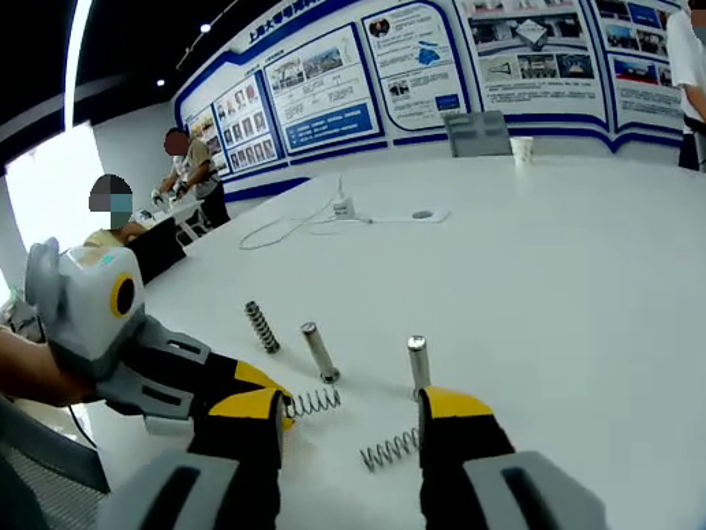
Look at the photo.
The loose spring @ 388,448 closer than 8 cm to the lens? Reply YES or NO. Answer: NO
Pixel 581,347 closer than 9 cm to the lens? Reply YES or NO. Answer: NO
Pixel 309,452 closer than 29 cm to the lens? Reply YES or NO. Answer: YES
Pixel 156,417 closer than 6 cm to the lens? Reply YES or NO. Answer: NO
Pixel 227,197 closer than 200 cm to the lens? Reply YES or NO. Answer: NO
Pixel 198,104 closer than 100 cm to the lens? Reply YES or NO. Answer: NO
